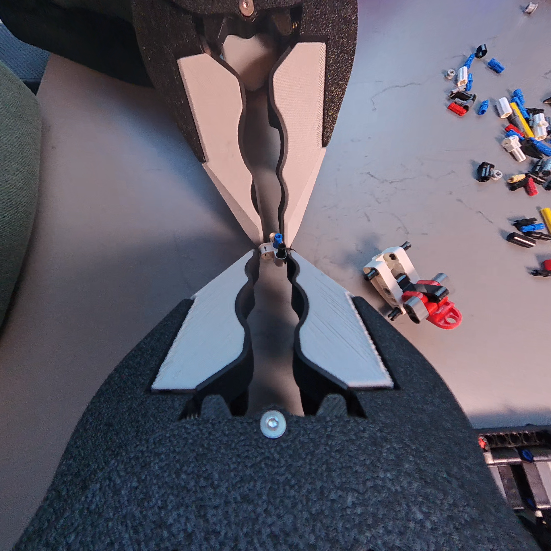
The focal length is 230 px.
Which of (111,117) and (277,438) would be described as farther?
(111,117)

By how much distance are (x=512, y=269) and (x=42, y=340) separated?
32.2 cm

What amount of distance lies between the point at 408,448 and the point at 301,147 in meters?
0.127

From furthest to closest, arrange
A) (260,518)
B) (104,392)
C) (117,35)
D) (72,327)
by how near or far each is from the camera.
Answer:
(117,35) > (72,327) > (104,392) > (260,518)

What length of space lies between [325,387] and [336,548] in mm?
34

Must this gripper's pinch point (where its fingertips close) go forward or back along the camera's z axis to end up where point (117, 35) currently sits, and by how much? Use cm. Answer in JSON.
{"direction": "forward", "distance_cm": 2.3}

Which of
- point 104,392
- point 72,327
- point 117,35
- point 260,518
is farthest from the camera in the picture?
point 117,35

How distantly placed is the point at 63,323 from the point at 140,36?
15.5 cm

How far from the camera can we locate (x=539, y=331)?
162mm

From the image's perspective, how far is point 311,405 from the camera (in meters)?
0.140

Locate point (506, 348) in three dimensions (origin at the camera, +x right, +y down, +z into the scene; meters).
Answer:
(0.157, 0.050, 0.158)

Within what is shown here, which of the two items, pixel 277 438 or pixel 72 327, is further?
pixel 72 327

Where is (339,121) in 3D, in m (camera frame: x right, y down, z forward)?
(0.054, -0.131, 0.197)

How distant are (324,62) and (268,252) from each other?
0.094 meters

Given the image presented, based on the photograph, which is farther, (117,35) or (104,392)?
(117,35)

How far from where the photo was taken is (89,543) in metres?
0.037

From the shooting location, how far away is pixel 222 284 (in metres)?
0.103

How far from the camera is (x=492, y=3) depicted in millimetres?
252

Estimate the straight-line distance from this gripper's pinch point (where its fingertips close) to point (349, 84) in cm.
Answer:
17.9

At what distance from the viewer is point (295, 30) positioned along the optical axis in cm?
10.4

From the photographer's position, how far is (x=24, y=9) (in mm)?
179

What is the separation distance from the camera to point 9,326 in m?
0.139

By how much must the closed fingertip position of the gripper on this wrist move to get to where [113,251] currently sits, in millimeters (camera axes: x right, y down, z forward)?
(-108, -2, 2)

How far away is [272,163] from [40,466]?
9.19 inches

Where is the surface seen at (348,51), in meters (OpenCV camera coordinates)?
(0.033, -0.101, 0.104)

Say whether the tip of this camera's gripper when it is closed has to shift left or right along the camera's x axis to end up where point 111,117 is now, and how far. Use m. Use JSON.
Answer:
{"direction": "left", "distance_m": 0.128}

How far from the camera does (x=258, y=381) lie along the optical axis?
142 mm
